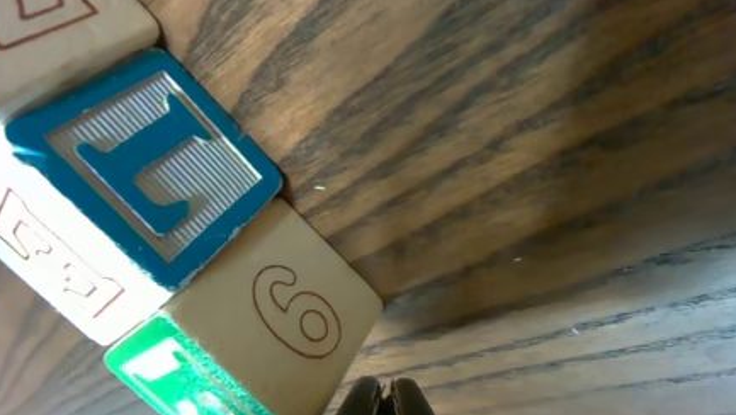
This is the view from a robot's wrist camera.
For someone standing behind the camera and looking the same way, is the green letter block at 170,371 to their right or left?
left
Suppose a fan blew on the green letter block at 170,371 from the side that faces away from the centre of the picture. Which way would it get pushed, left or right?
right
